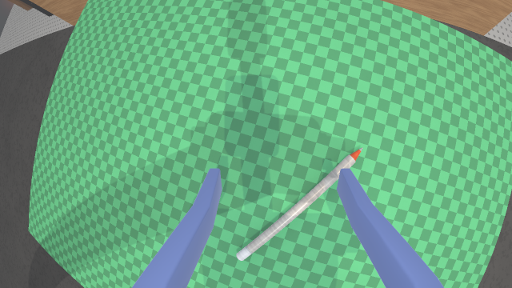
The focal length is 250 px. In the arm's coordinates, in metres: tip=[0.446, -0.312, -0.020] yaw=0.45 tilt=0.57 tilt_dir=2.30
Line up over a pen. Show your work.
Pen: at (298, 206)
Spot straight below the gripper: (287, 176)
Offset right in the image ≈ 0.008 m
Offset up in the image ≈ -0.020 m
Image right, in the arm's axes = (cos(yaw), sin(yaw)) = (cos(0.45), sin(0.45)) = (0.900, 0.435)
Image up, in the arm's axes = (-sin(yaw), cos(yaw)) = (-0.435, 0.900)
Move = offset right × image right + offset up × image up = 0.008 × (0.900, 0.435) + (-0.020) × (-0.435, 0.900) = (0.016, -0.015) m
New position = tip + move = (0.446, -0.312) + (0.016, -0.015) = (0.462, -0.327) m
Length of the move = √(0.016² + (-0.015)²) = 0.022 m
Lined up before the move (within 0.02 m)? 0.022 ≥ 0.02, so no
